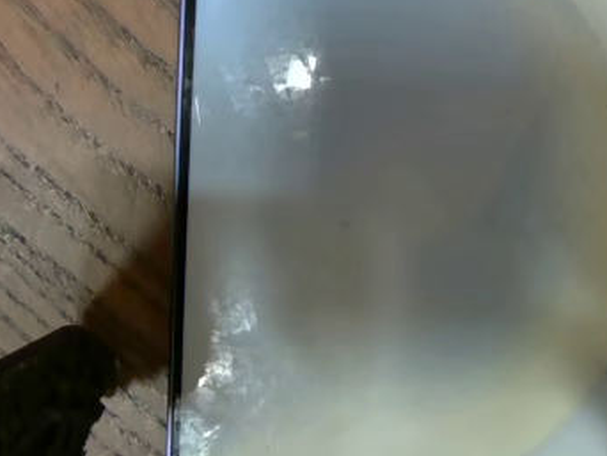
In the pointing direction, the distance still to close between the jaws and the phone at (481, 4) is 1cm.
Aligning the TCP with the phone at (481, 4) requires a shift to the right.
